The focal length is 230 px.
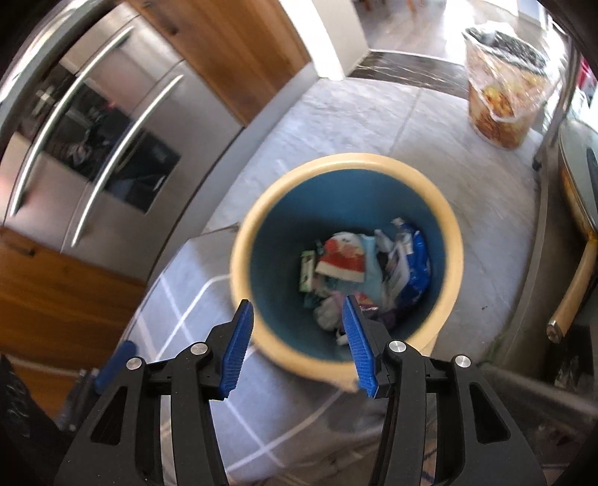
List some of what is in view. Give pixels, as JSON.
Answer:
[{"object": "purple spray bottle", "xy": [389, 320]}]

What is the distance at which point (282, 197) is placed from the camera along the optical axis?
0.982 ft

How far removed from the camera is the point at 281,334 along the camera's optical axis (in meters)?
0.252

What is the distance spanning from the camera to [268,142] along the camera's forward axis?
29.28 inches

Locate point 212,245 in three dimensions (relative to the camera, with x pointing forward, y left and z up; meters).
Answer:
(0.397, 0.157, 0.004)

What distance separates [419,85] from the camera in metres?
0.578

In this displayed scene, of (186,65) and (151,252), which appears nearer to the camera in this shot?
(186,65)

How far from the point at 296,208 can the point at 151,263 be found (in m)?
0.554

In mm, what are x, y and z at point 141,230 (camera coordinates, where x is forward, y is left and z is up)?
(546, 452, 47)

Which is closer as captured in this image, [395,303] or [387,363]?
[387,363]

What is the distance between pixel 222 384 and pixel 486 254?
525mm

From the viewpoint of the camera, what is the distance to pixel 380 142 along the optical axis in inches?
22.27

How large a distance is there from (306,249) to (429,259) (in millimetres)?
213

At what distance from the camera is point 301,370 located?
7.90 inches

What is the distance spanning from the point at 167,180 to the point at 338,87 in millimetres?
691

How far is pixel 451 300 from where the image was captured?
0.172m

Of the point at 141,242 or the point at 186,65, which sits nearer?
the point at 186,65

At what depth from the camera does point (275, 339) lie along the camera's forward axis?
22.8cm
